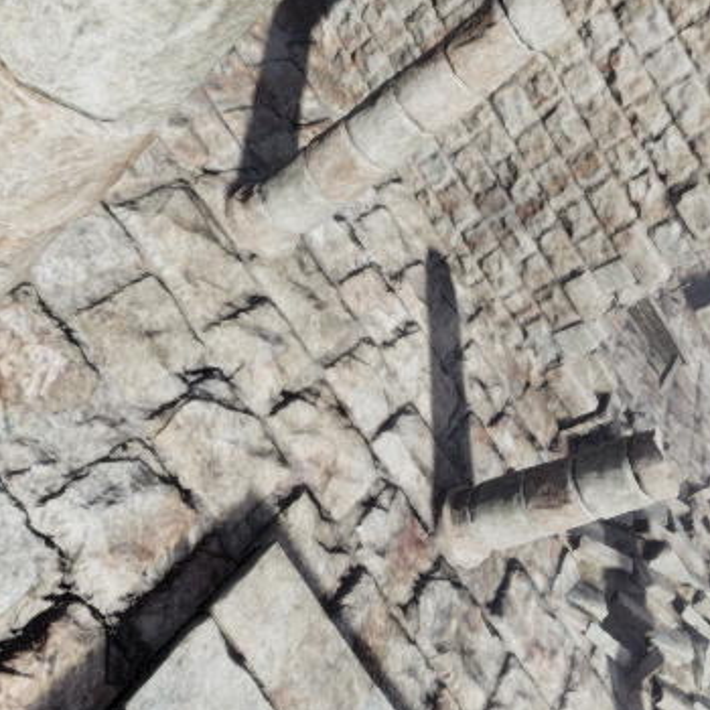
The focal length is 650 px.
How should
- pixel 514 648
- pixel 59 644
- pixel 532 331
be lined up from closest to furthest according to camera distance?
1. pixel 59 644
2. pixel 514 648
3. pixel 532 331

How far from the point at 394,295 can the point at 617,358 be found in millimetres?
5705

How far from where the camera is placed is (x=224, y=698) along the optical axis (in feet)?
13.5

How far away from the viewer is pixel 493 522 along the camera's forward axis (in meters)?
5.86

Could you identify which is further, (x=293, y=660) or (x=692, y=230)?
(x=692, y=230)

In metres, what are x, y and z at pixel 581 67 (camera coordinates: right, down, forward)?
(2.43, -3.10, 6.38)

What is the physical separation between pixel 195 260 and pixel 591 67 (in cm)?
450

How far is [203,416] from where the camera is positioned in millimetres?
5028

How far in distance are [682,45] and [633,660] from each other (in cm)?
677

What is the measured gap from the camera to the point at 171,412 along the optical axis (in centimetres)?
488

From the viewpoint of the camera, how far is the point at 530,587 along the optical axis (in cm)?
689

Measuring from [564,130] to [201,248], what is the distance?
413cm

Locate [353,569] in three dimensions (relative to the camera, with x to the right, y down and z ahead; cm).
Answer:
(4, 164, 546)

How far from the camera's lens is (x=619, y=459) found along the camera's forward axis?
16.7ft

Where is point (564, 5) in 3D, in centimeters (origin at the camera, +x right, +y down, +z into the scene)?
(221, -370, 619)

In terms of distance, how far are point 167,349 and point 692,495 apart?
303 inches

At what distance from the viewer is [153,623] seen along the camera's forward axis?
432 cm

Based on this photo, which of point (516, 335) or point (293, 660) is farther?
point (516, 335)

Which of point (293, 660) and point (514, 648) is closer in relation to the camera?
point (293, 660)

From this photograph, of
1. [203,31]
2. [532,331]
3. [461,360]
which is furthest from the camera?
[532,331]

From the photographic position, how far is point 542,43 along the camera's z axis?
158 inches

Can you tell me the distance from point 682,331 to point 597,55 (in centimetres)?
993

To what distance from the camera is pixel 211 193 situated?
5826 millimetres
